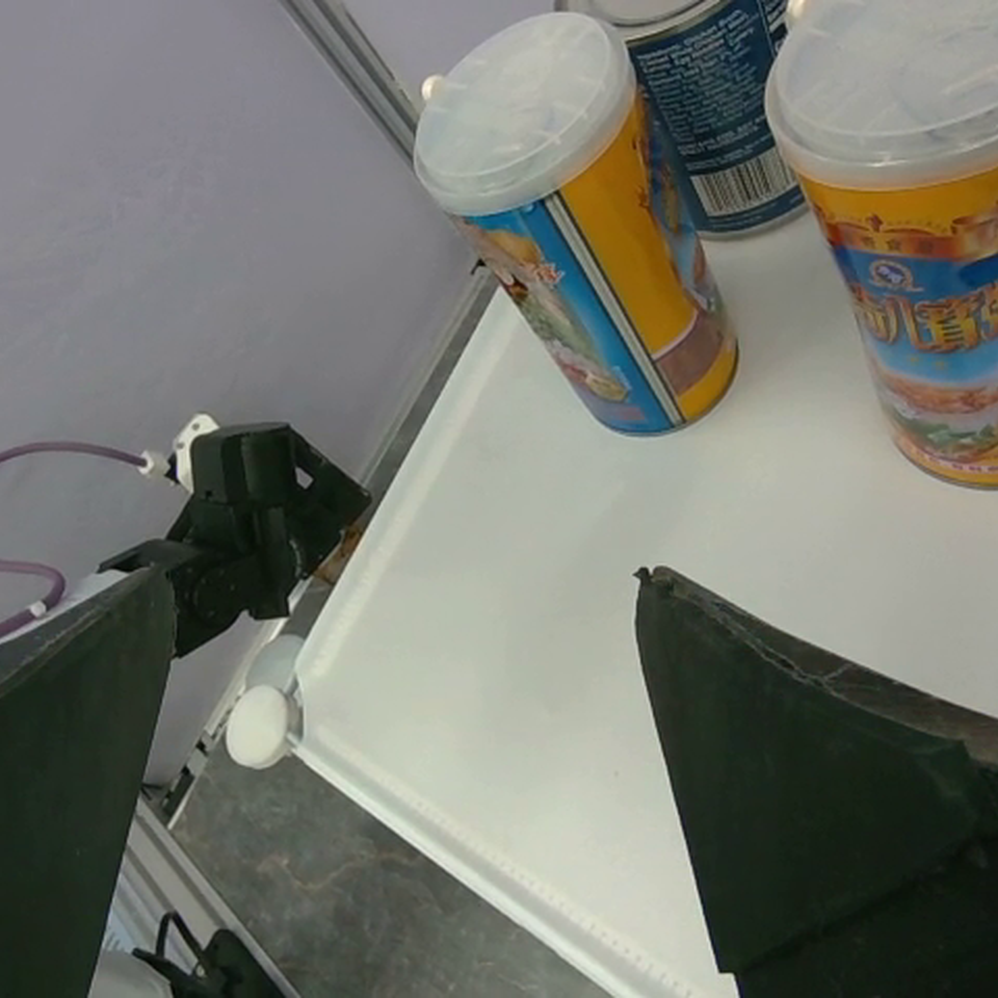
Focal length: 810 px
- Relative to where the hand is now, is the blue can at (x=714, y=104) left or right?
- Right.
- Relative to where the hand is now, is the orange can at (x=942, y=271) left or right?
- Right.
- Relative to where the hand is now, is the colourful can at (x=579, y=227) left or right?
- Right.
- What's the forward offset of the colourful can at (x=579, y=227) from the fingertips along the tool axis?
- 12.3 cm.
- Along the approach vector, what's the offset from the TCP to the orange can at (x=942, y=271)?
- 6.5 cm.
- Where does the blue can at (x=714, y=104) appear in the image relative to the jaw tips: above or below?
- Above.
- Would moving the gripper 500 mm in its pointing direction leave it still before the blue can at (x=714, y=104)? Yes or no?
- No.
